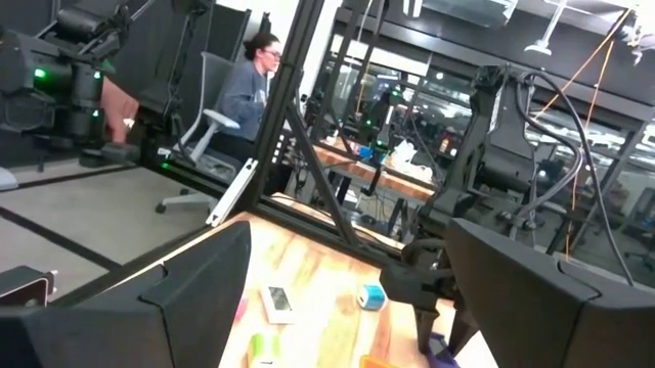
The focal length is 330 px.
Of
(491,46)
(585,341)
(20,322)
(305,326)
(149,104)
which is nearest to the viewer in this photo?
(20,322)

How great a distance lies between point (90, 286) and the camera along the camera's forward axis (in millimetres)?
350

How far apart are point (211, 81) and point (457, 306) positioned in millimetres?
2021

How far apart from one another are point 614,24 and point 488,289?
4765mm

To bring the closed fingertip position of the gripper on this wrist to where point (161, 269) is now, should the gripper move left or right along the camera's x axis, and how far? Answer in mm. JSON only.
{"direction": "left", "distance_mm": 47}

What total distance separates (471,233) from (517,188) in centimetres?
33.9

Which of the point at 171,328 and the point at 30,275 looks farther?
the point at 30,275

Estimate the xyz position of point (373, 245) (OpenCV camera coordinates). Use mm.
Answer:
(95, 132, 674)

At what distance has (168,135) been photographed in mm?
706

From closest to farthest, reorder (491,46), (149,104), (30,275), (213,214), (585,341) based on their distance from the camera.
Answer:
(585,341) < (30,275) < (213,214) < (149,104) < (491,46)

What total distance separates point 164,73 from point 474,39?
12.932ft

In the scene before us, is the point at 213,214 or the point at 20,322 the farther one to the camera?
the point at 213,214

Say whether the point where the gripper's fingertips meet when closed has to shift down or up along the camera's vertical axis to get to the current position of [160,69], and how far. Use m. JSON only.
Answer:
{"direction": "up", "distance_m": 0.244}

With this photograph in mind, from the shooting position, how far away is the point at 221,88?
216.9cm

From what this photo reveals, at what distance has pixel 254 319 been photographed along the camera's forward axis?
1.283 ft

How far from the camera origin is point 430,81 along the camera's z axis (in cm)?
393.3

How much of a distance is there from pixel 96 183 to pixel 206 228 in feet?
7.418

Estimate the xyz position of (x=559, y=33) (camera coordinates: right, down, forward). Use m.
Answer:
(2.544, -1.604, 3.597)

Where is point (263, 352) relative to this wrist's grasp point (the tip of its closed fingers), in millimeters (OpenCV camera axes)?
(-70, 145, 207)

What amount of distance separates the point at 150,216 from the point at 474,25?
3.782 m

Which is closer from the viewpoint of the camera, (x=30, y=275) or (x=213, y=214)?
(x=30, y=275)

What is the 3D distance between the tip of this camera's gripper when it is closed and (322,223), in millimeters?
586

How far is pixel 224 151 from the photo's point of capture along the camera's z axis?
2.154 metres

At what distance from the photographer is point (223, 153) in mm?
2156

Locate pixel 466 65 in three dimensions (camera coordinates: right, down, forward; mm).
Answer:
(1620, -1322, 3834)

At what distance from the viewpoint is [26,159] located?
2175mm

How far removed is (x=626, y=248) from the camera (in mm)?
4065
